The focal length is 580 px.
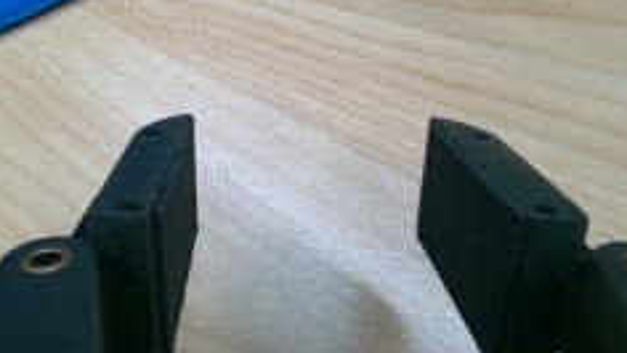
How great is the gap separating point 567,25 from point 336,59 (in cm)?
7.2

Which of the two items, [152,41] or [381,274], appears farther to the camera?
[152,41]

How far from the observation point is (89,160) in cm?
13.6

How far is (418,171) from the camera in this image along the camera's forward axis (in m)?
0.143

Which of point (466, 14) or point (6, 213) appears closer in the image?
point (6, 213)

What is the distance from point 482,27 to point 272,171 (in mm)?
80

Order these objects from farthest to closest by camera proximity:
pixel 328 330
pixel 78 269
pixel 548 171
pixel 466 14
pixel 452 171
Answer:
pixel 466 14 → pixel 548 171 → pixel 328 330 → pixel 452 171 → pixel 78 269

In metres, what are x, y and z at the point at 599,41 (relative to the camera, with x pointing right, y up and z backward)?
(0.082, 0.040, -0.173)

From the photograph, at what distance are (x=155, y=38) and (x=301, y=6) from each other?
4.4 cm

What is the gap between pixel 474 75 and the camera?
16.2cm

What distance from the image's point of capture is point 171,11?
0.539 ft

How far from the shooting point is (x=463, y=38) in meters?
0.169

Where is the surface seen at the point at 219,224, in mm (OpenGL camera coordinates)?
(-22, -11, -130)

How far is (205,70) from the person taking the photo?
0.504 feet

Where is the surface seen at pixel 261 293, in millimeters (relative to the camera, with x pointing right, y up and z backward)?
(-11, -25, -123)

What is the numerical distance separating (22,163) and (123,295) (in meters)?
0.078

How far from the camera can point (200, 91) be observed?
0.150m

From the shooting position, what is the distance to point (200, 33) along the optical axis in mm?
161

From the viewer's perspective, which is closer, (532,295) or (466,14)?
(532,295)

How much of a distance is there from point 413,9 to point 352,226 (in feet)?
0.251

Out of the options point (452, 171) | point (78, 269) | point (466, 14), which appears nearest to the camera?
point (78, 269)

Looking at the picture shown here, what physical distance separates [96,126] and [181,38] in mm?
36

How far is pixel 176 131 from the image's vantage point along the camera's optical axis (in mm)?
92
